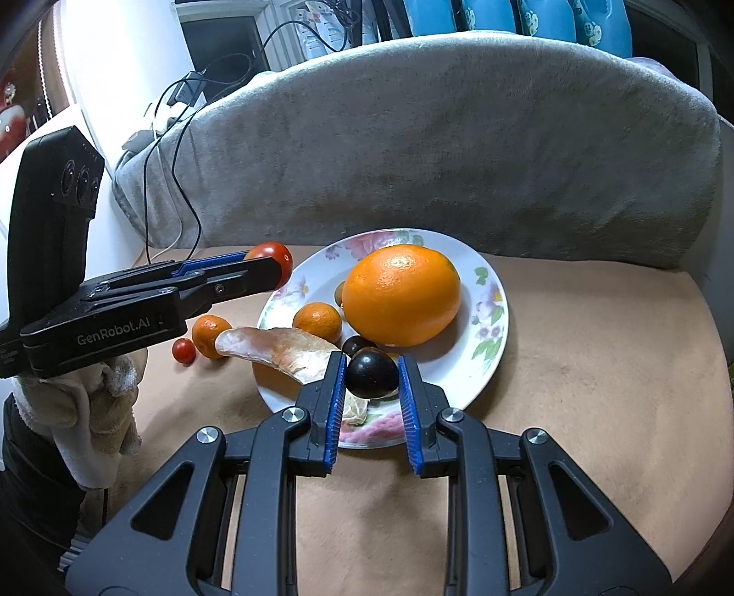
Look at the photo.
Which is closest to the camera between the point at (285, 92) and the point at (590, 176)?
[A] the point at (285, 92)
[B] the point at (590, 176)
[B] the point at (590, 176)
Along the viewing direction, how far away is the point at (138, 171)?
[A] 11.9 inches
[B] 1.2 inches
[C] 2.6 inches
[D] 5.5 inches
[A] 11.9 inches
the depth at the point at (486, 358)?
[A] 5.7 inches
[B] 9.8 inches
[A] 5.7 inches
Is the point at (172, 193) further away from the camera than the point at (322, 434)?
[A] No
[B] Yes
[B] Yes
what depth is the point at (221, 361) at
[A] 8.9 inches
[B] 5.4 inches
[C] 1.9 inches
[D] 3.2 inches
[A] 8.9 inches
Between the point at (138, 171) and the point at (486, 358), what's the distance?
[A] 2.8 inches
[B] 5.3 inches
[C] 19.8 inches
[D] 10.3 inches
[C] 19.8 inches
